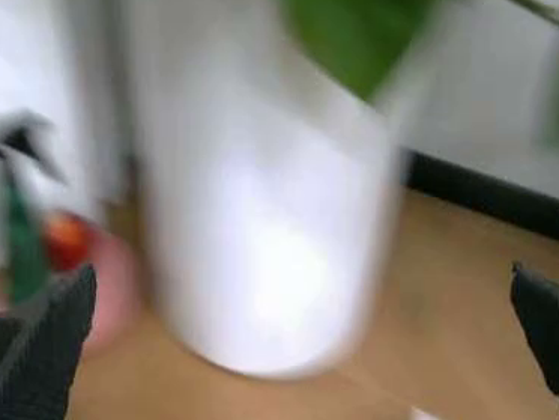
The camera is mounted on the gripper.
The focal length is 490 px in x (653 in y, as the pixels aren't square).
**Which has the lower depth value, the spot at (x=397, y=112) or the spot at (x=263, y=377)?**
spot at (x=397, y=112)

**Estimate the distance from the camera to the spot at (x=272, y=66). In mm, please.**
461

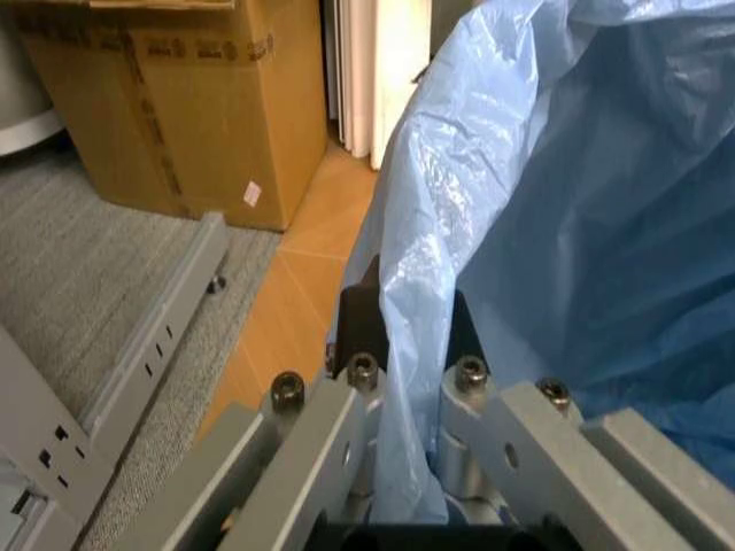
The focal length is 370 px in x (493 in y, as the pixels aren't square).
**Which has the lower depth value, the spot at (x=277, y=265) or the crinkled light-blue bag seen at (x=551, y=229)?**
crinkled light-blue bag seen at (x=551, y=229)

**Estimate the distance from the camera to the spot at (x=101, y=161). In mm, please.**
866

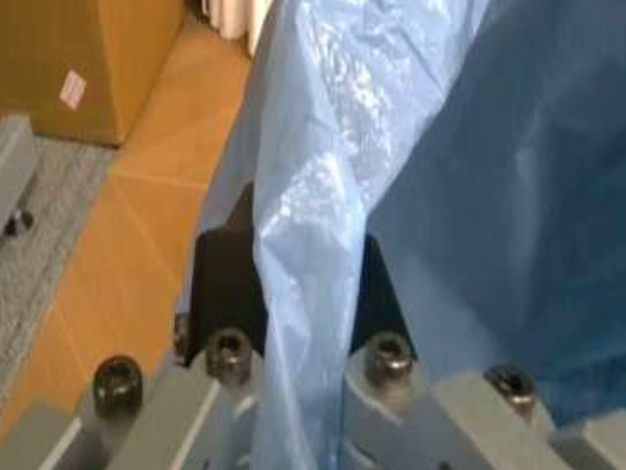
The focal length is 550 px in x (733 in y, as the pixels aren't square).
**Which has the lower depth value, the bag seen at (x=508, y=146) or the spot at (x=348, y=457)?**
spot at (x=348, y=457)

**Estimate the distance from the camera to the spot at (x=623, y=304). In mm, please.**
245

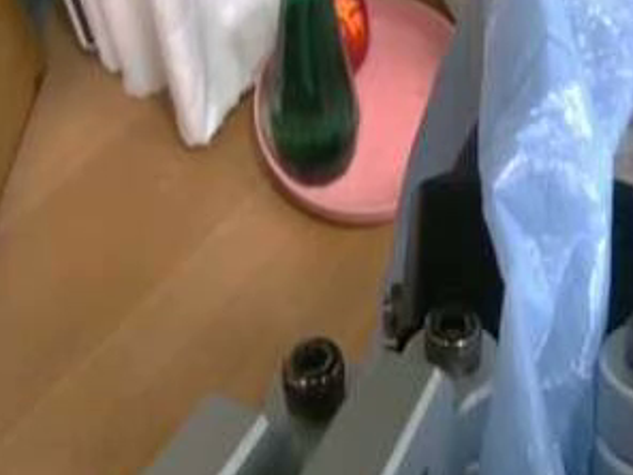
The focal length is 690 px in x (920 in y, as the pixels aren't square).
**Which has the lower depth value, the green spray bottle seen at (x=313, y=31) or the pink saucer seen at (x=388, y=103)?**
green spray bottle

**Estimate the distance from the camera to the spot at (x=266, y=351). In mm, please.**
571

